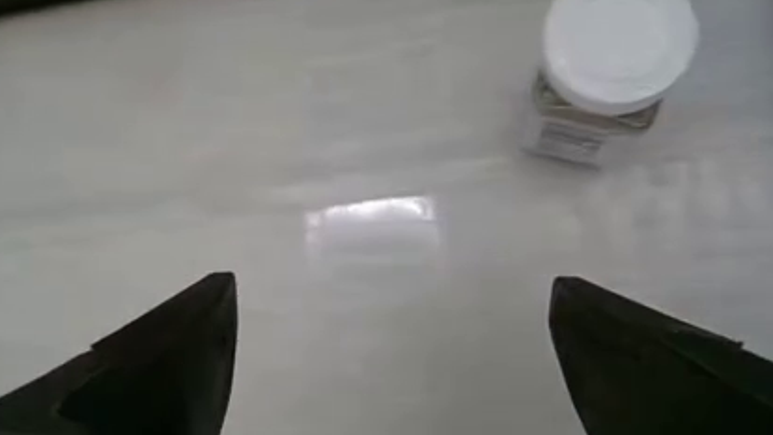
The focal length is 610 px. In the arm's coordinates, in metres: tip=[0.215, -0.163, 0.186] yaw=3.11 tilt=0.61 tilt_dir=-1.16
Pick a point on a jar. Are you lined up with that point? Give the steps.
Jar: at (613, 51)
Where the gripper would land if lowered straight down: (477, 302)
Gap right in the image ~ 0.052 m
Gap up in the image ~ 0.074 m
Image right, in the arm's axes = (cos(yaw), sin(yaw)) = (cos(3.11), sin(3.11)) = (-1.000, 0.032)
Image up, in the arm's axes = (-sin(yaw), cos(yaw)) = (-0.032, -1.000)
Move = gap right * image right + gap up * image up = 0.052 * (-1.000, 0.032) + 0.074 * (-0.032, -1.000) = (-0.054, -0.072) m
New position = tip + move = (0.215, -0.163) + (-0.054, -0.072) = (0.161, -0.235) m
Length of the move = sqrt((-0.054)**2 + (-0.072)**2) = 0.090 m
Lined up (within 0.02 m)? 0.090 >= 0.02, so no
